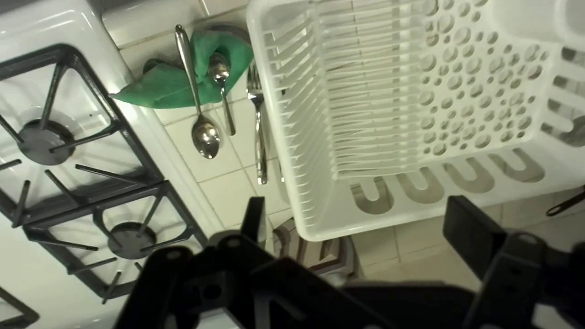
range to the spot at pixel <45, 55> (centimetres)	42.3
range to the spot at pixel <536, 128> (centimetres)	56.6
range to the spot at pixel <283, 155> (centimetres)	41.6
